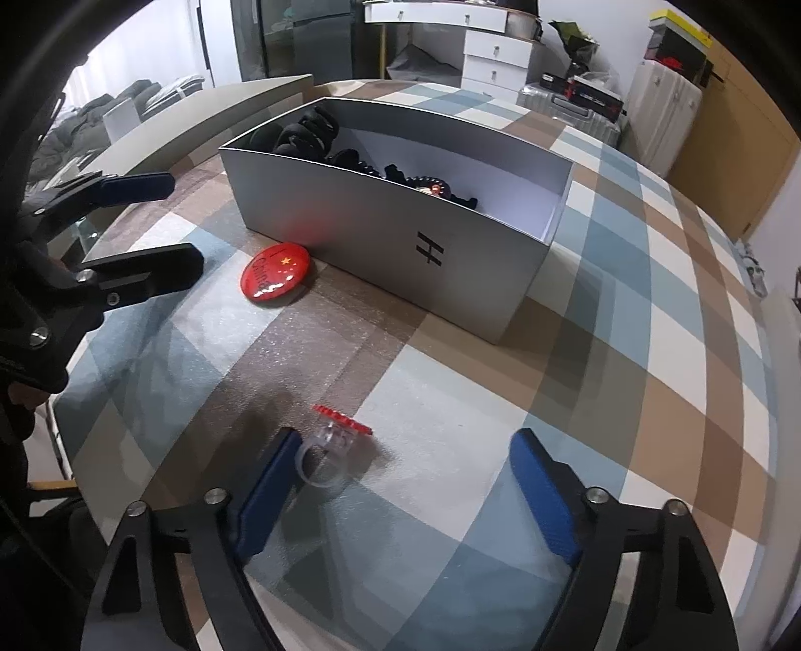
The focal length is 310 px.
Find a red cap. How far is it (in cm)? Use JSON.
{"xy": [338, 416], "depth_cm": 11.1}
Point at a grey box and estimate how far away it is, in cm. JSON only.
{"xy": [468, 265], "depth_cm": 11.7}
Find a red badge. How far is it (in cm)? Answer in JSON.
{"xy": [279, 267], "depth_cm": 15.6}
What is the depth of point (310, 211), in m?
0.137
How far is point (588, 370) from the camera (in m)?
0.143
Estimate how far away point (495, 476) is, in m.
0.117
